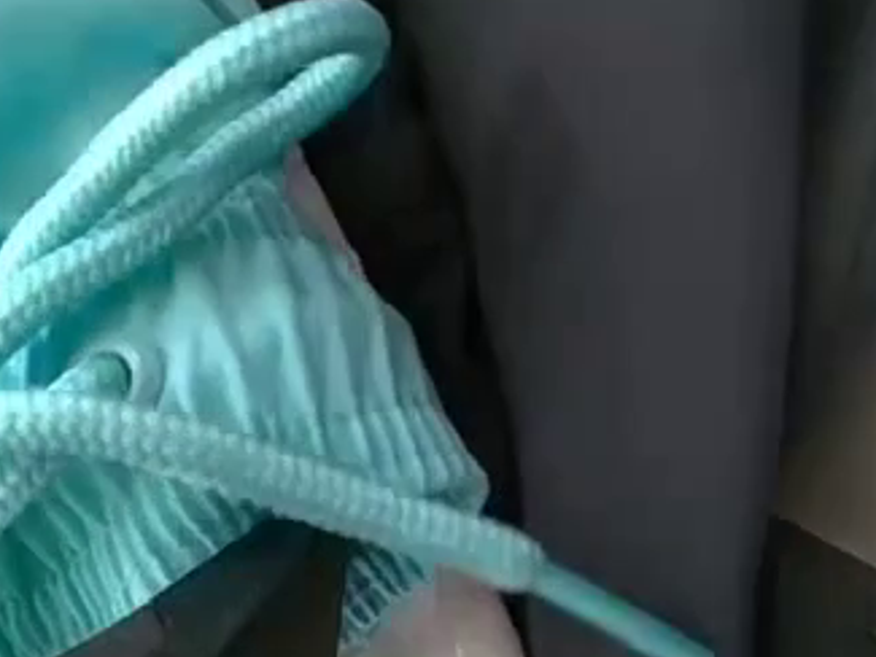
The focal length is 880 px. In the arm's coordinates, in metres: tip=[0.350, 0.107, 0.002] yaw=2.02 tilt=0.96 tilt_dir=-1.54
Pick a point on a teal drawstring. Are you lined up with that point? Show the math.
Teal drawstring: pixel (114, 407)
Going straight down, the gripper lands at: (525, 532)
Error right in the image ≈ -0.005 m
Error up in the image ≈ 0.017 m
Image right, in the arm's axes = (cos(yaw), sin(yaw)) = (cos(2.02), sin(2.02)) = (-0.434, 0.901)
Image up, in the arm's axes = (-sin(yaw), cos(yaw)) = (-0.901, -0.434)
Move = error right × image right + error up × image up = -0.005 × (-0.434, 0.901) + 0.017 × (-0.901, -0.434) = (-0.013, -0.012) m
Goal = tip + move = (0.350, 0.107) + (-0.013, -0.012) = (0.337, 0.095) m
Length of the move = √((-0.013)² + (-0.012)²) = 0.018 m
Lined up (within 0.02 m)? 0.018 < 0.02, so yes
